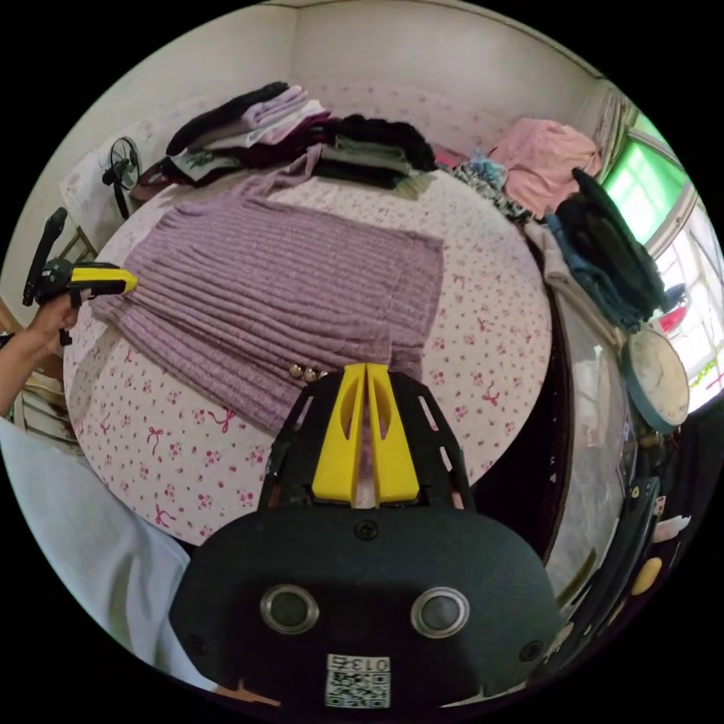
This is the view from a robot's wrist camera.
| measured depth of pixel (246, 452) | 15.9 cm |
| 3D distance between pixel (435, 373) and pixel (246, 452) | 19.5 cm |
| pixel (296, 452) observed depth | 7.1 cm |
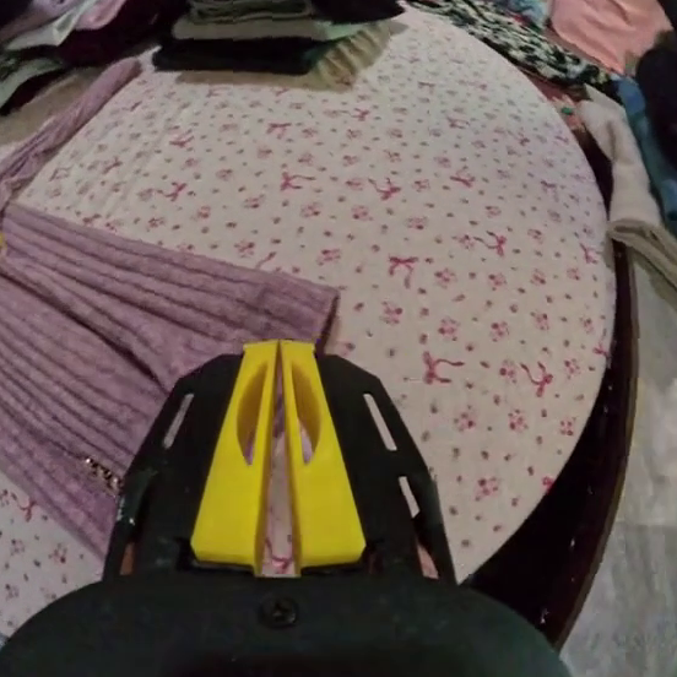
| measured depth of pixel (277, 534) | 19.2 cm |
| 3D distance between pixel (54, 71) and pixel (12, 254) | 45.5 cm |
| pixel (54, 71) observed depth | 36.3 cm |
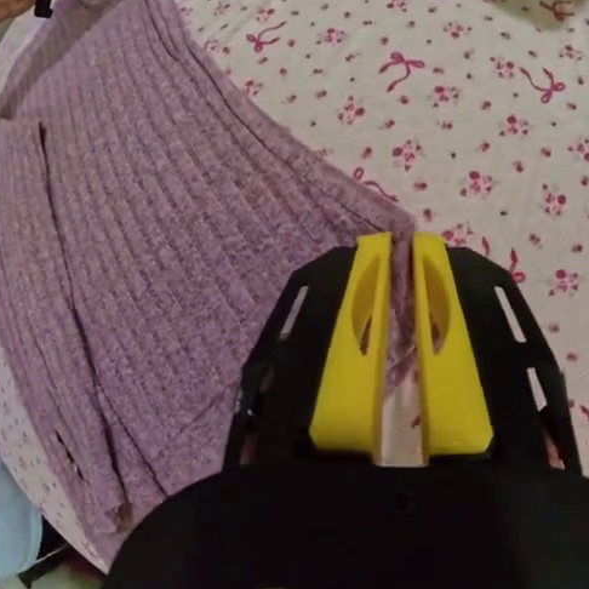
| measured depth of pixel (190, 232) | 20.3 cm |
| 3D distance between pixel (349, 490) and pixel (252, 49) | 25.6 cm |
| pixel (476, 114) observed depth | 15.1 cm |
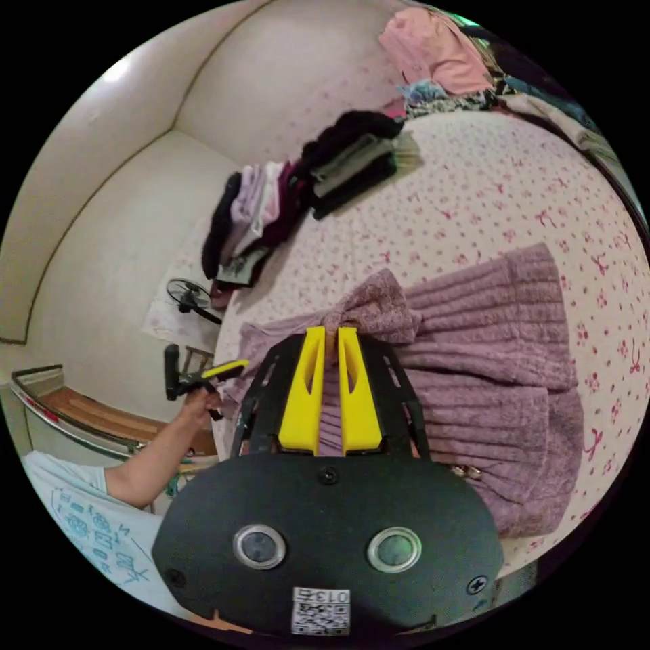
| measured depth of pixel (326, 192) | 37.1 cm |
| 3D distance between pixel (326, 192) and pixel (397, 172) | 16.7 cm |
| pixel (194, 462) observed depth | 60.9 cm |
